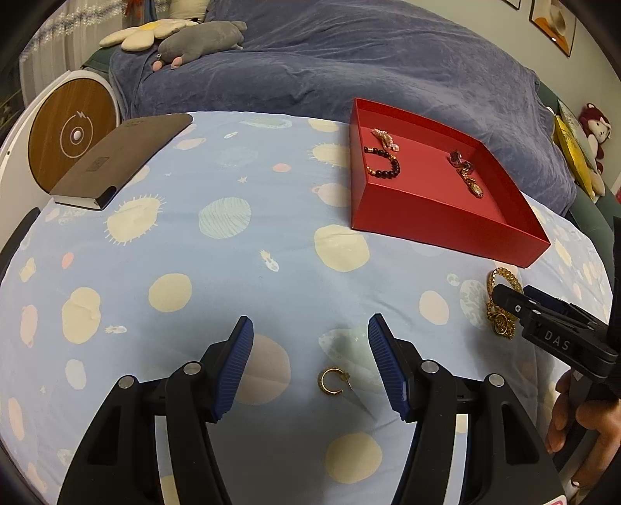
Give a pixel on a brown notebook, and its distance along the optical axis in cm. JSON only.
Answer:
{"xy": [120, 159], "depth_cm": 20.9}

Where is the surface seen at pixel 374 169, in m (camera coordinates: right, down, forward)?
(0.073, -0.107, 0.263)

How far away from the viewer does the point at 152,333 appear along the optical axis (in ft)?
0.425

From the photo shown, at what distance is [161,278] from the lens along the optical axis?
0.154 m

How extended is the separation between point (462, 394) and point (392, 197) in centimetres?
14.3

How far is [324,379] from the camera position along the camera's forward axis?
5.17 inches

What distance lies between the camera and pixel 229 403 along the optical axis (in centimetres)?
7.2

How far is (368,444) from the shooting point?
109 millimetres

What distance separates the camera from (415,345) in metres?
0.150

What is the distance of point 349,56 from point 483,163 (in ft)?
2.803

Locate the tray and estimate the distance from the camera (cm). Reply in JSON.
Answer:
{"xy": [446, 225], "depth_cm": 18.3}

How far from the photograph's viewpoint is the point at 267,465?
9.6 centimetres

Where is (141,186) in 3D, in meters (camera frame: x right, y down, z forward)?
(-0.188, -0.082, 0.208)

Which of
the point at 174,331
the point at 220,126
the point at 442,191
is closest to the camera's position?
the point at 174,331

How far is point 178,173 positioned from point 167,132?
0.358ft

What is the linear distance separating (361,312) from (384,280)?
0.034 meters

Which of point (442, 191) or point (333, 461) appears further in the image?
point (442, 191)

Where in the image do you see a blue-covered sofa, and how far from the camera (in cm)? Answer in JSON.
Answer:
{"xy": [349, 65], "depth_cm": 68.3}

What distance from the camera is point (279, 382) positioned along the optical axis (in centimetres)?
12.7

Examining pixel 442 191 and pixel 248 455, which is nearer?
pixel 248 455
